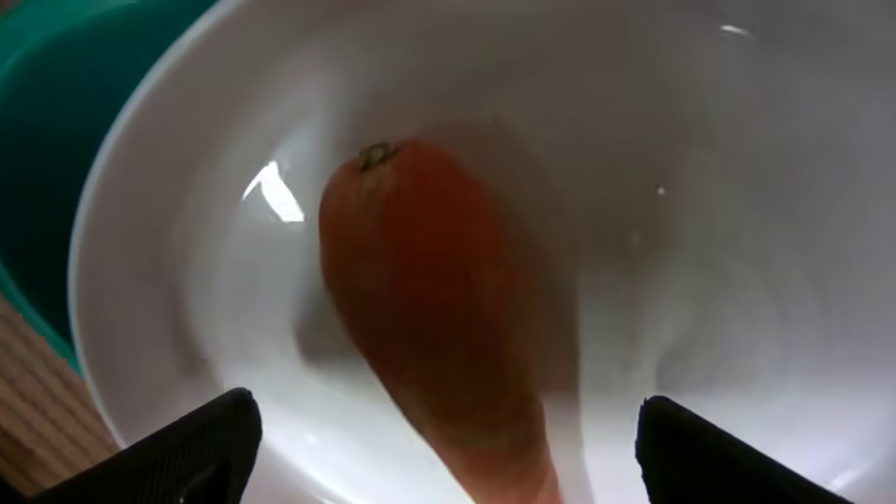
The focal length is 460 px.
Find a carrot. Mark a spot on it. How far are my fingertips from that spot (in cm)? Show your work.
Where the fingertips would meet: pixel (444, 414), depth ≈ 9.5 cm
Carrot: pixel (436, 322), depth ≈ 8.9 cm
Ahead = object depth - fingertip depth = 8.9 - 9.5 = -0.6 cm
Right of the fingertips ≈ -0.2 cm
Down from the fingertips ≈ -2.0 cm
Distance = sqrt(ahead^2 + right^2 + down^2) = sqrt((-0.6)^2 + (-0.2)^2 + (-2.0)^2) = 2.1 cm
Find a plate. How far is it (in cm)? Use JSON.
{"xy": [728, 210], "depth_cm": 8.9}
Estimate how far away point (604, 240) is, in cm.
9.3
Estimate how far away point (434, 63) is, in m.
0.08
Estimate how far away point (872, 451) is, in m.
0.11
